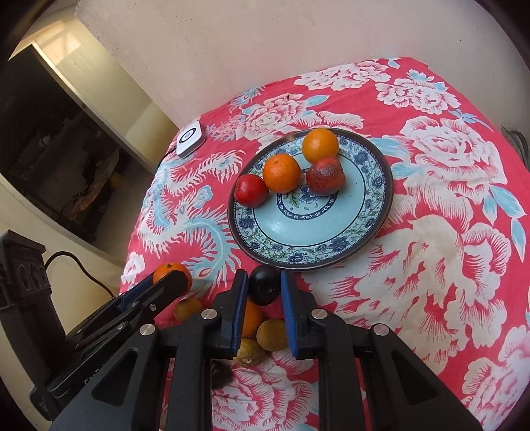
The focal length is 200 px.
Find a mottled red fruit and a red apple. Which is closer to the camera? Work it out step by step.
Mottled red fruit: pixel (325, 176), depth: about 14.5 cm
Red apple: pixel (251, 189), depth: about 17.5 cm
Comparison: 14.5 < 17.5
Closer: mottled red fruit
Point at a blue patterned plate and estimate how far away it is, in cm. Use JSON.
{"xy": [360, 212], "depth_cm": 14.4}
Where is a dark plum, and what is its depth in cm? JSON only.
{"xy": [264, 289], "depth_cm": 11.7}
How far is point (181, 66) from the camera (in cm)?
29.3
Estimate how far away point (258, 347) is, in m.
0.120
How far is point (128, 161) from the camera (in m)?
2.367
